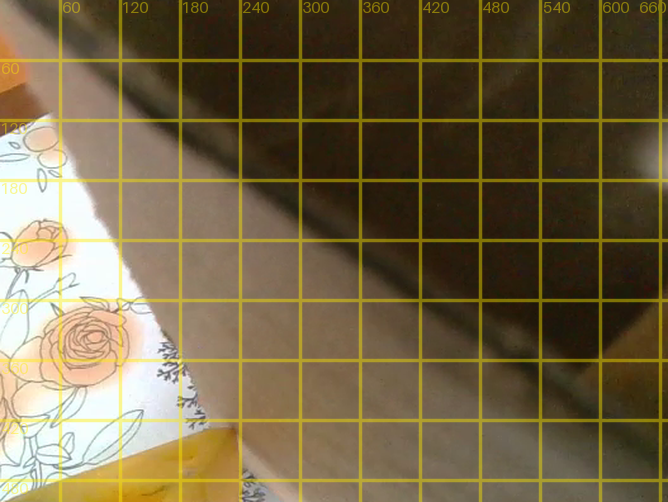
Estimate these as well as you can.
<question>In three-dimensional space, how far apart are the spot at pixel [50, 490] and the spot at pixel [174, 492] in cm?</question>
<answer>Roughly 1.8 cm</answer>
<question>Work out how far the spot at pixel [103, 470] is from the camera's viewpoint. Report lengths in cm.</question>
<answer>Roughly 7.1 cm</answer>
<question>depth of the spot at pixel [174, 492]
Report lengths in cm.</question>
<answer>Roughly 6.6 cm</answer>
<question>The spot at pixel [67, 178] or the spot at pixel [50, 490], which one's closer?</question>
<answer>The spot at pixel [50, 490]</answer>
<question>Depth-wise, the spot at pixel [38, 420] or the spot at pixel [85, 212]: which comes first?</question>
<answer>The spot at pixel [38, 420]</answer>
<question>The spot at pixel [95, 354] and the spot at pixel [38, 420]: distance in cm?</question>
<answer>Roughly 2.4 cm</answer>
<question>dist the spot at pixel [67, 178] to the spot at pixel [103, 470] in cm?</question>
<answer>Roughly 13.7 cm</answer>
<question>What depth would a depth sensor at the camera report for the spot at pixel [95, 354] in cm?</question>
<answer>Roughly 15.3 cm</answer>
